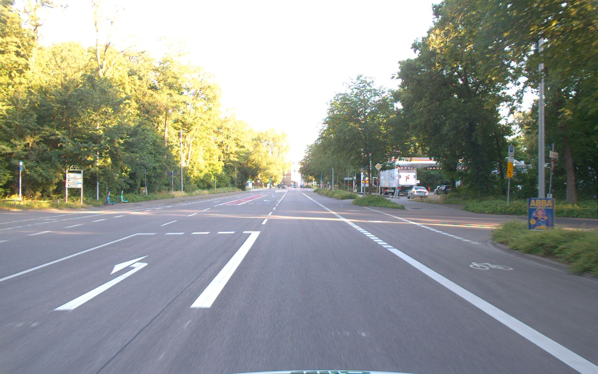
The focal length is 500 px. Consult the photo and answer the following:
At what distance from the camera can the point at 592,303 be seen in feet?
22.5

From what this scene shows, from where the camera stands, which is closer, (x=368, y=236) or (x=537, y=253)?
(x=537, y=253)

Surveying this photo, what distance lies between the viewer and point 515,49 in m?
9.49

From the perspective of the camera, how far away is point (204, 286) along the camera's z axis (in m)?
7.54

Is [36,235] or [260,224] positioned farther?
[260,224]

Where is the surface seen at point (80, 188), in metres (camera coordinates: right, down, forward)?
(-17.05, 0.32, 38.40)

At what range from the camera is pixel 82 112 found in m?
35.5

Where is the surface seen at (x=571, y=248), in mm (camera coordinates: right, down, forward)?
(5541, 1269, 10412)

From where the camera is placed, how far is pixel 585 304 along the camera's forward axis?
677 cm

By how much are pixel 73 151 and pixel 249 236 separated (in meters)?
24.9

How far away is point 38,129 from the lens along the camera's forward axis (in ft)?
122

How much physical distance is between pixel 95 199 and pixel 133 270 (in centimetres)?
3328

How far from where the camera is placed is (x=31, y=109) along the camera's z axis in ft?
119

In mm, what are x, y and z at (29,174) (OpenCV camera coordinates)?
(-19294, -665, 35318)

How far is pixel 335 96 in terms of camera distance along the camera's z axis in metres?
43.2

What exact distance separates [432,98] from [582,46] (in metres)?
34.2

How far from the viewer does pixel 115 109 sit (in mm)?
40595

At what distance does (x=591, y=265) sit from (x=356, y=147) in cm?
3004

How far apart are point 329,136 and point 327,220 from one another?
21.1 metres

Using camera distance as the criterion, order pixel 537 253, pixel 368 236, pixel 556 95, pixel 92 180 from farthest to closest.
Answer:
pixel 92 180 → pixel 556 95 → pixel 368 236 → pixel 537 253

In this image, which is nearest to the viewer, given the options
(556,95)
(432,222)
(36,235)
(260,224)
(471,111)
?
(36,235)

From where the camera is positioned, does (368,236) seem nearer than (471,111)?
Yes

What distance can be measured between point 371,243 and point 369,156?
2638 centimetres
